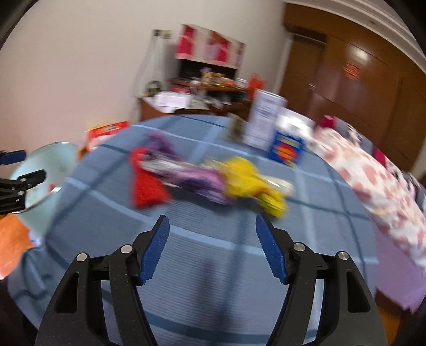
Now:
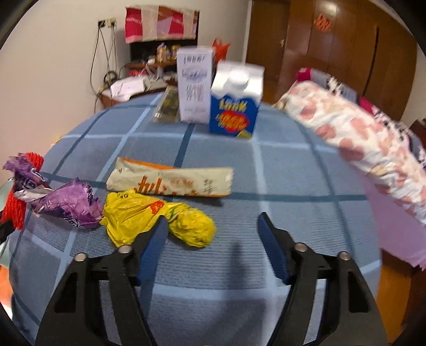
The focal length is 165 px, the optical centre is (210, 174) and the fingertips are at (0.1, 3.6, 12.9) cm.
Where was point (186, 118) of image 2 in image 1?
[251, 142]
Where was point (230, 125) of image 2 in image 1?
[283, 154]
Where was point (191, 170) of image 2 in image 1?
[266, 176]
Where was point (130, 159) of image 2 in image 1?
[216, 159]
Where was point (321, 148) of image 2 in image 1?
[340, 183]
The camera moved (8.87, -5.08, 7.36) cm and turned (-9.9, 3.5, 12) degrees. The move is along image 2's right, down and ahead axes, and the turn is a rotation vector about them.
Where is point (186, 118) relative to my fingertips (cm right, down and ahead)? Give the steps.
Same point in image 1: (251, 142)
Lens distortion: small
Without the rotation = (251, 142) rotated by (9.9, -3.5, -12) degrees = (232, 105)
Shift in x = 232 - 186 = 46 px
Pixels from centre = 232 - 210 = 22 px
Depth = (focal length × move right - pixels from centre × move ahead) / shift = (165 × 8.87 - 22 × 7.36) / 46 = (1463.55 - 161.92) / 46 = 1301.63 / 46 = 28.3 cm
Right of the camera ≈ -4.3 cm
Down from the camera ≈ -10.1 cm
Offset = (right, down, depth) - fingertips = (-4.3, -10.1, 28.3) - (0.1, 3.6, 12.9) = (-4.4, -13.7, 15.4) cm
If I closed now, would that point be between the fingertips? no
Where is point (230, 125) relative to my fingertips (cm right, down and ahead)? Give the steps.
Same point in image 1: (283, 154)
Lens distortion: too large to triangulate
Estimated depth ≈ 25.0 cm
Right of the camera ≈ 3.1 cm
Down from the camera ≈ -7.8 cm
Offset = (right, down, depth) - fingertips = (3.1, -7.8, 25.0) - (0.1, 3.6, 12.9) = (3.0, -11.4, 12.1) cm
If I closed now, would that point be between the fingertips? no
